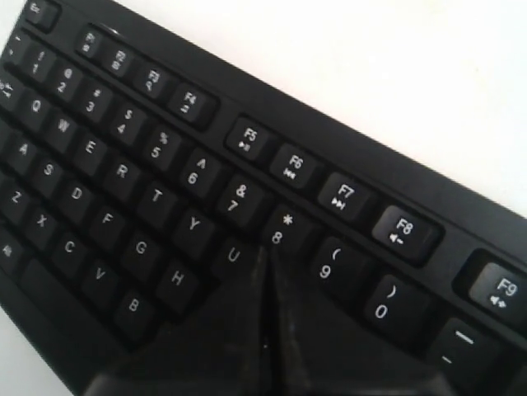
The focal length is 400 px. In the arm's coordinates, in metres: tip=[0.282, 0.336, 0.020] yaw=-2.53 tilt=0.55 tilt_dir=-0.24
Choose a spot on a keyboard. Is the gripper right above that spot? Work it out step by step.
Keyboard: at (154, 162)
Spot straight below the gripper: (278, 289)
Error right in the picture ≈ -0.052 m
Error up in the picture ≈ 0.041 m
Picture right, in the arm's axes = (cos(yaw), sin(yaw)) = (cos(-2.53), sin(-2.53)) = (-0.819, -0.574)
Picture up, in the arm's axes = (-sin(yaw), cos(yaw)) = (0.574, -0.819)
Move = error right × picture right + error up × picture up = -0.052 × (-0.819, -0.574) + 0.041 × (0.574, -0.819) = (0.066, -0.004) m
New position = tip + move = (0.282, 0.336) + (0.066, -0.004) = (0.348, 0.332) m
Length of the move = √(0.066² + (-0.004)²) = 0.066 m
Lined up (within 0.02 m)? 0.066 ≥ 0.02, so no
